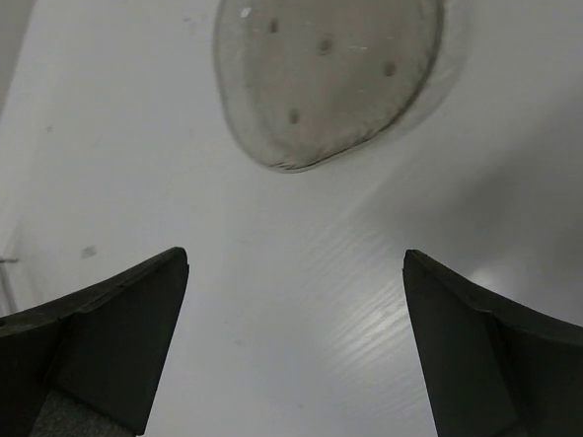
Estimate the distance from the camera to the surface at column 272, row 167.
251mm

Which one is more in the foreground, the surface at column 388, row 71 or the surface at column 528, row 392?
the surface at column 528, row 392

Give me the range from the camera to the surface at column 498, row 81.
166mm

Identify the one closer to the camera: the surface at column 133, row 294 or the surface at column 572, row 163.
the surface at column 133, row 294

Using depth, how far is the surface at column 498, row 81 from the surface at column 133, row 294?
169mm

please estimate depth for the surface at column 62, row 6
439mm

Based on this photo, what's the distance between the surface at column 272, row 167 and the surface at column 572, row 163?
162mm

